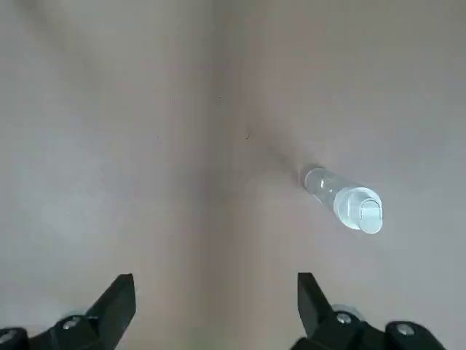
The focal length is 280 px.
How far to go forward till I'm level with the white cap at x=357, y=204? Around 21.4 centimetres to go.
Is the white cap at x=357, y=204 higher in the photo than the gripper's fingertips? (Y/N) Y.
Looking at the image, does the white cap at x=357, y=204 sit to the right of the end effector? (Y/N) Y
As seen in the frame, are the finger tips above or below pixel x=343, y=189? In the frame, the finger tips are below pixel x=343, y=189.
